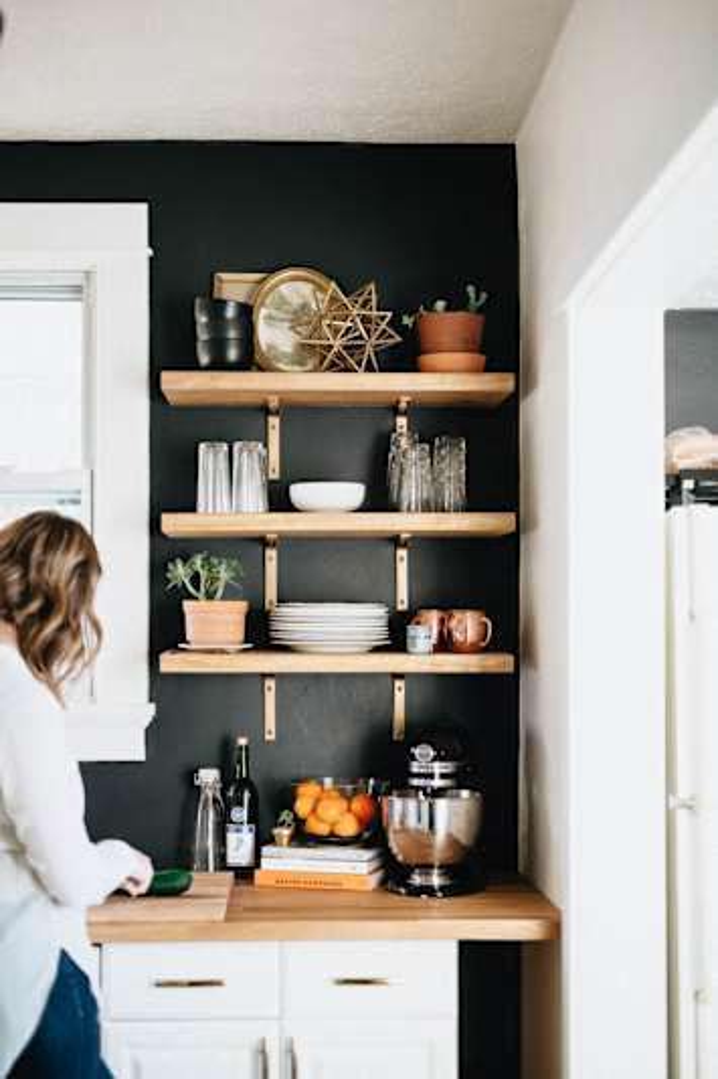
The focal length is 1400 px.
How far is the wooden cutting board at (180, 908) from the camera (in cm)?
311.7
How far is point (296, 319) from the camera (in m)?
3.541
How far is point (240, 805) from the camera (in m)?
3.461
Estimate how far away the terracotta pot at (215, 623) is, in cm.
339.6
